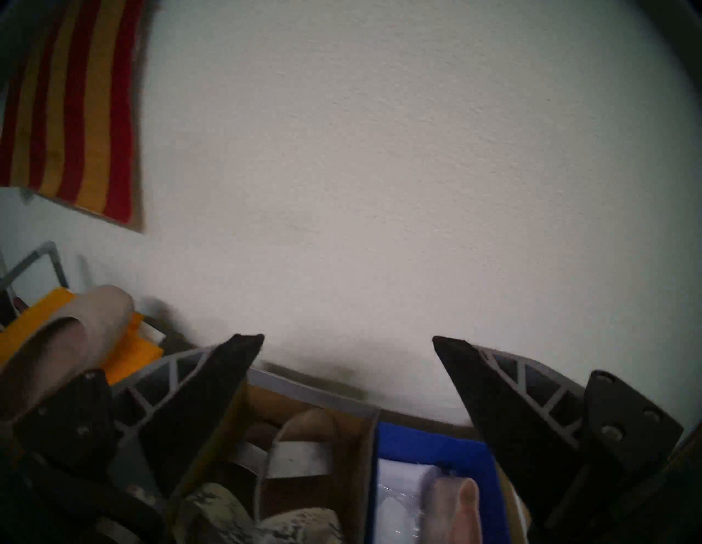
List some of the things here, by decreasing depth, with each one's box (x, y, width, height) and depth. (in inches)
1. blue box: [377, 422, 134, 122], 13.6 in
2. clear plastic package: [373, 459, 68, 85], 13.3 in
3. brown cardboard box: [167, 369, 213, 175], 13.1 in
4. brown sandal: [212, 422, 67, 97], 10.3 in
5. brown sandal: [254, 408, 83, 114], 9.6 in

